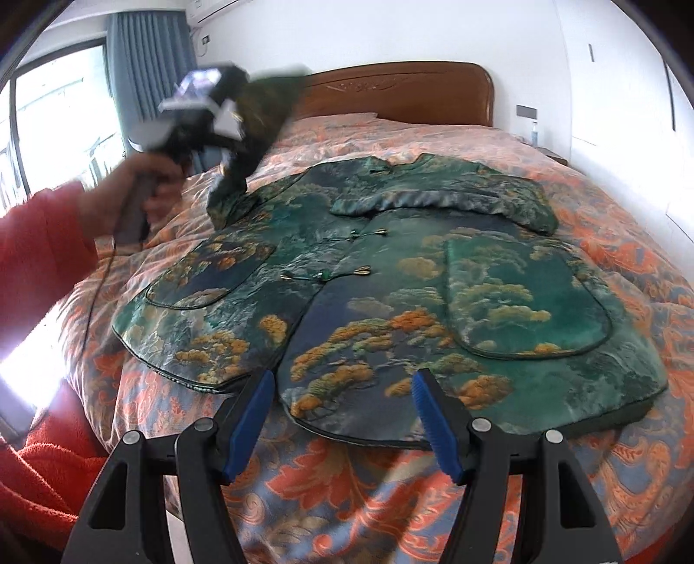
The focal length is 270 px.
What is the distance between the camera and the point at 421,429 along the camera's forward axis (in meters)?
0.121

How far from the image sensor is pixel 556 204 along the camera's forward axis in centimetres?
35.2

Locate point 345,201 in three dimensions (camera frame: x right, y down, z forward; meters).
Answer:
(0.005, -0.153, 0.395)

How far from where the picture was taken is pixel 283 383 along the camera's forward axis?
0.507 feet

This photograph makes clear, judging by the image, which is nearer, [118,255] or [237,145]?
[237,145]

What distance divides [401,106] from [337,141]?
0.775m

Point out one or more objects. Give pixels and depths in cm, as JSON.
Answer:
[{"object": "headboard", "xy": [390, 93], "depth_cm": 144.0}, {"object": "jacket", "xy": [390, 303], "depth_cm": 19.5}, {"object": "bedspread", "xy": [390, 490], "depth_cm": 12.8}]

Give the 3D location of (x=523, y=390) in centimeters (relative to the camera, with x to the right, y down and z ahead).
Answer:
(10.2, 5.0, 11.9)

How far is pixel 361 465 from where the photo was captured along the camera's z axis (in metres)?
0.145

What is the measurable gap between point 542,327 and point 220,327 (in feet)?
0.789

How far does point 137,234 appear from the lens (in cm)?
19.6

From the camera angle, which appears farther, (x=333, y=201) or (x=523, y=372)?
(x=333, y=201)

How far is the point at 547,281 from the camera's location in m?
0.177

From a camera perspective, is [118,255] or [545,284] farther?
[118,255]

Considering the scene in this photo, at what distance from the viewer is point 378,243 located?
269mm

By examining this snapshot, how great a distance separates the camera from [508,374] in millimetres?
130

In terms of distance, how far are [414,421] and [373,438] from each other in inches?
0.92

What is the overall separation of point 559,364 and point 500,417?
5.6cm
